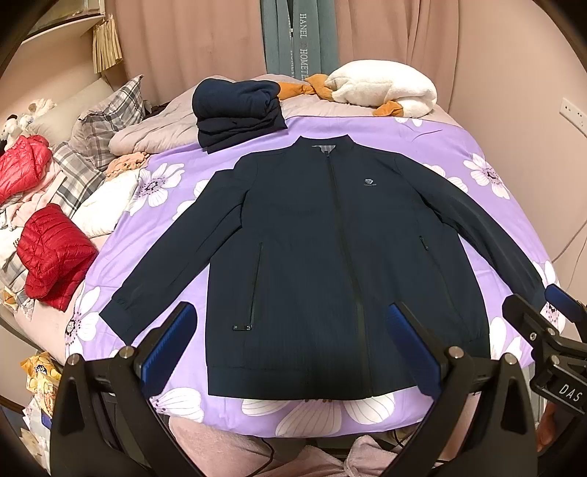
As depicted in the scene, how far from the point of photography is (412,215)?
0.447 meters

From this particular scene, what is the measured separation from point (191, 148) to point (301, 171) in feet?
1.484

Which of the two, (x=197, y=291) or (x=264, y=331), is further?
(x=197, y=291)

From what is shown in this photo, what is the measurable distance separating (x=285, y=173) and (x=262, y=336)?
40.4 cm

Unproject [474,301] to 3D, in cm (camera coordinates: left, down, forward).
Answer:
(-33.2, 11.3, 30.3)

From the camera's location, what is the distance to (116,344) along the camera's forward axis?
296mm

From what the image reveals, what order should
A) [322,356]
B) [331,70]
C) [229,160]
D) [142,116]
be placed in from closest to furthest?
[322,356]
[229,160]
[142,116]
[331,70]

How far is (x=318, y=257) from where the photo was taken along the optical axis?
1.293 feet

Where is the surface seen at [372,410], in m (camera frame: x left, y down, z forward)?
(-0.110, 0.239, 0.235)

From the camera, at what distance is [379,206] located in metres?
0.470

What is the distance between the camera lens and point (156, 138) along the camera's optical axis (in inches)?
28.99

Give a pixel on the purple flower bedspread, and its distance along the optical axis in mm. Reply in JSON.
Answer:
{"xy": [459, 153], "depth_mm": 634}

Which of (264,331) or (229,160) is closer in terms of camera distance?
(264,331)

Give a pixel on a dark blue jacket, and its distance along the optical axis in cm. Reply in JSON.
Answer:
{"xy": [330, 257], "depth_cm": 39.2}

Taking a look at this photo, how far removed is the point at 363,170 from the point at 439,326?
1.403ft

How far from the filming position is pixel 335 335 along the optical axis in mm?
302

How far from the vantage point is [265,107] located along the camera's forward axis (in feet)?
2.157

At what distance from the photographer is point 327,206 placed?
48.0 cm

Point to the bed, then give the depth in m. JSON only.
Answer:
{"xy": [433, 147], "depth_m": 0.659}

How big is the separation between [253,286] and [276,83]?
2.507 ft
